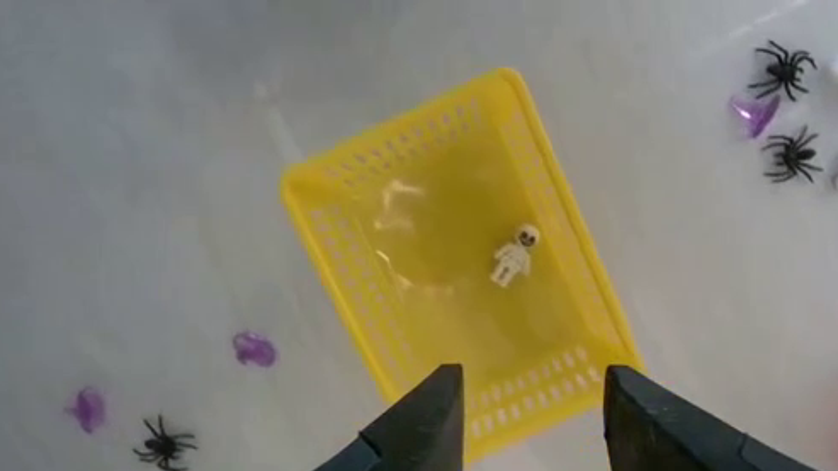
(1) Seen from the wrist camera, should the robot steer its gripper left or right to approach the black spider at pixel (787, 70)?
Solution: right
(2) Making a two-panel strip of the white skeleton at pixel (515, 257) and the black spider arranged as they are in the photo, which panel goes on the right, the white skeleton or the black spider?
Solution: the black spider
